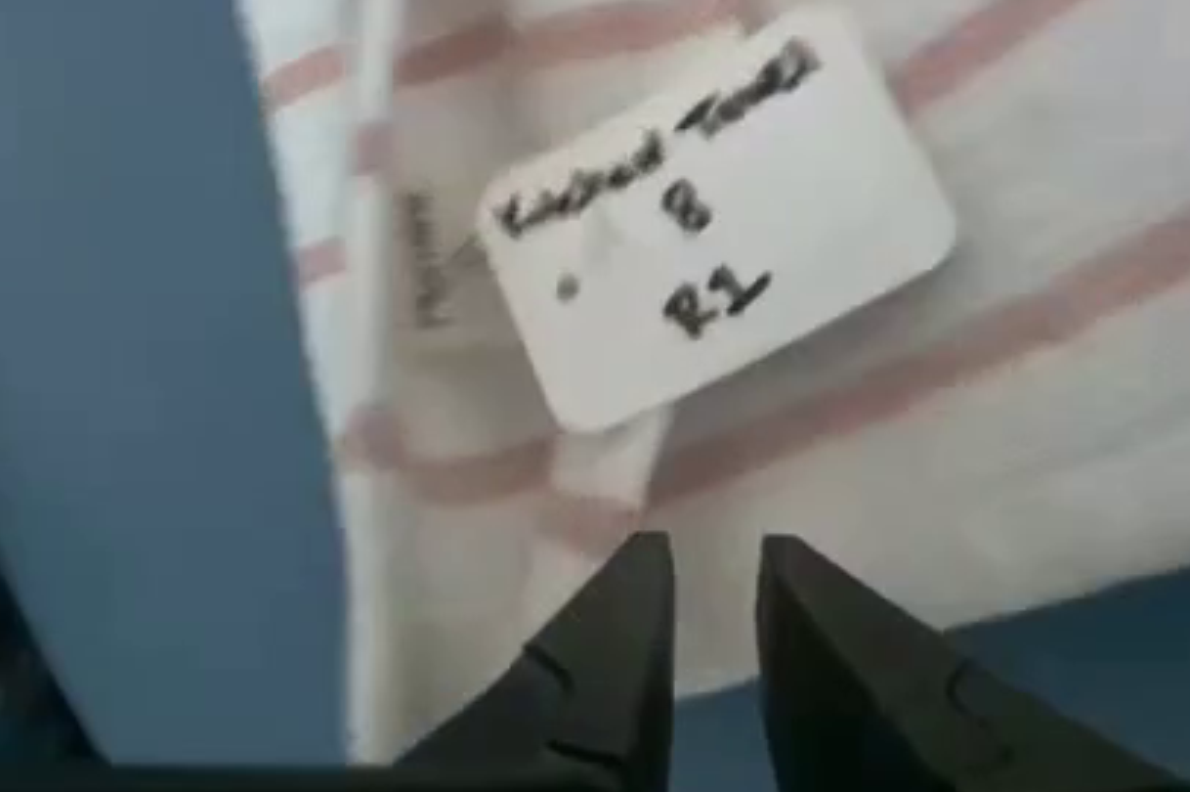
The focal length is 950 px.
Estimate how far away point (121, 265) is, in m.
0.20
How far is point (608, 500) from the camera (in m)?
0.14
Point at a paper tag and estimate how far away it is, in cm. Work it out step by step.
Pixel: (740, 209)
Edges: (513, 322), (901, 120)
Size in the image = sqrt((901 - 513)^2 + (322 - 120)^2) = 437 px
Physical size: about 5.8 cm
Depth = focal length * physical size / size in the image = 950 * 5.8 / 437 = 12.6 cm
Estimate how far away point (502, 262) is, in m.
0.14
